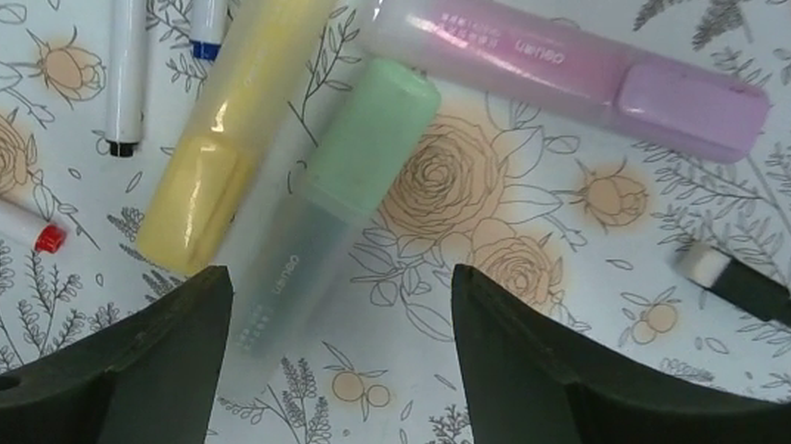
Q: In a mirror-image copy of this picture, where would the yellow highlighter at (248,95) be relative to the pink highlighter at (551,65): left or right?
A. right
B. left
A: A
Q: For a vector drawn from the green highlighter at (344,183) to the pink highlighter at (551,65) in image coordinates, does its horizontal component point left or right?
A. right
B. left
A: A
